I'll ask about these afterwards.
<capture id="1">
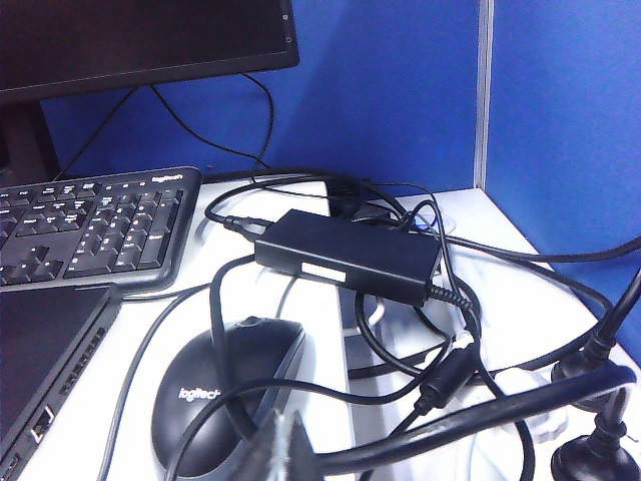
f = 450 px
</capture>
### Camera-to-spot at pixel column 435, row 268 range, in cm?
32.3 centimetres.

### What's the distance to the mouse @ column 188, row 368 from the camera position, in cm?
21.8 centimetres.

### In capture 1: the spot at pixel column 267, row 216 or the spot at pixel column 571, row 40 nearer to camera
The spot at pixel column 571, row 40.

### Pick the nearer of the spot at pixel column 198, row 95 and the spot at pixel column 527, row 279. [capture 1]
The spot at pixel column 527, row 279.

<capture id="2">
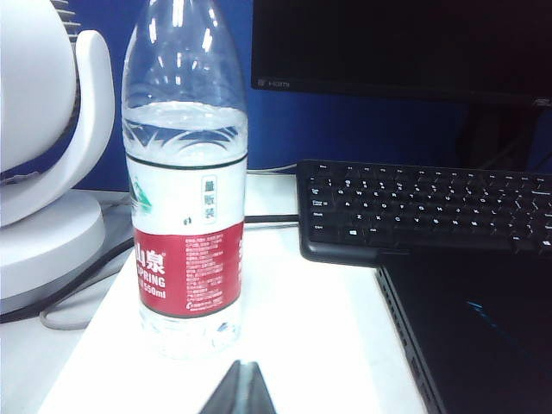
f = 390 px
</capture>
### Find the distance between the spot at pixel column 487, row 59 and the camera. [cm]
38.7 centimetres.

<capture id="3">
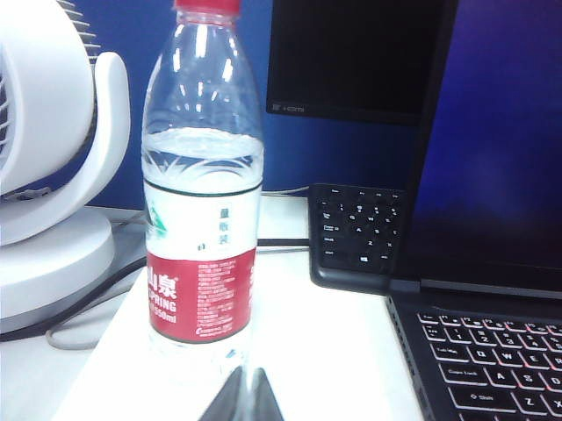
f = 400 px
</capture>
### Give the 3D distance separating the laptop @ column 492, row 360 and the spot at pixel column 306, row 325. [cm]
12.7 centimetres.

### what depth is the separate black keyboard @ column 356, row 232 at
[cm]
39.3 centimetres.

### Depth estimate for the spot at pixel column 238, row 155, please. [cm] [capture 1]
58.0 centimetres.

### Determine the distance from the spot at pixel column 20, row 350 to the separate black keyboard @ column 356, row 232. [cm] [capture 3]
29.7 centimetres.

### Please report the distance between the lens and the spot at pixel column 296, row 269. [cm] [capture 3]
37.0 centimetres.

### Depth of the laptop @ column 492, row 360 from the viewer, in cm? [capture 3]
26.6 centimetres.

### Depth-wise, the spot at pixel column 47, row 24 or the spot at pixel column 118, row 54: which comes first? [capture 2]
The spot at pixel column 47, row 24.

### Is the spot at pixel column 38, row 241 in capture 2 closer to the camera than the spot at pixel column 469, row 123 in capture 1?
Yep.

